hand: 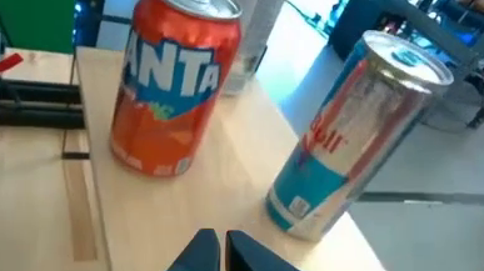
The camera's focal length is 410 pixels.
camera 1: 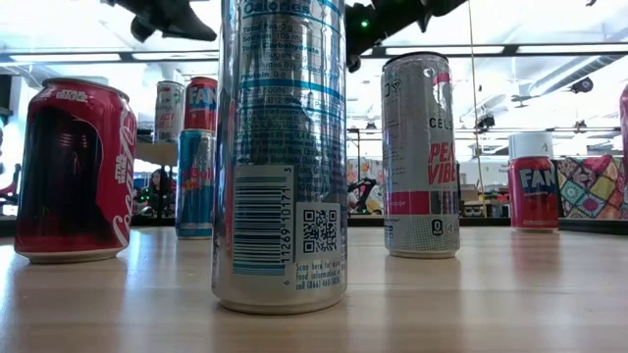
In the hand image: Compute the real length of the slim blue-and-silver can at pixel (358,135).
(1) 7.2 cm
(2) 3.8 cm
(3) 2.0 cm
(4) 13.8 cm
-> (4) 13.8 cm
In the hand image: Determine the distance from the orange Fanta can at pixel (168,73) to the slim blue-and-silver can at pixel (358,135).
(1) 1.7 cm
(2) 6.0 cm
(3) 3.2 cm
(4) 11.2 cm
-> (4) 11.2 cm
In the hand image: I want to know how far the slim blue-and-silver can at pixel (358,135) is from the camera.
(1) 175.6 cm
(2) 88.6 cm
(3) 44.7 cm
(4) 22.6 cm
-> (4) 22.6 cm
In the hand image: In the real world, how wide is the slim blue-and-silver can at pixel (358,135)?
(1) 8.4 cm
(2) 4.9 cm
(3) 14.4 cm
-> (2) 4.9 cm
